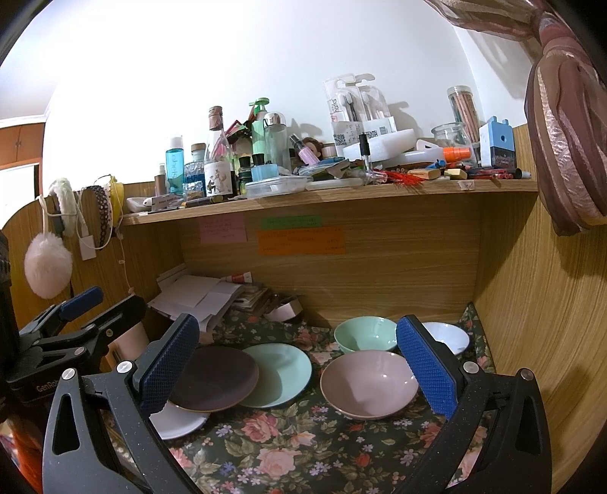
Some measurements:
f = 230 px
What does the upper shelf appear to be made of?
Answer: Wood or a wood-effect board
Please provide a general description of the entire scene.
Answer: A wooden desk unit stands against a white wall, with a shelf crowded with bottles, containers and other small items. Below the shelf, several plates and bowls in muted colours are set out near a pile of papers. Black gripper fingers with blue pads extend into the view from the lower edge.
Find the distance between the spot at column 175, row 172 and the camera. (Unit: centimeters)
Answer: about 44.6 cm
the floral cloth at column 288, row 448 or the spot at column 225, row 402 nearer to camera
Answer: the floral cloth at column 288, row 448
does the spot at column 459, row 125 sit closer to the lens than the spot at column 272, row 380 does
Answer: yes
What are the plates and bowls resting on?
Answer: A dark floral cloth
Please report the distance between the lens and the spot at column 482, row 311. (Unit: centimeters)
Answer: about 37.5 cm
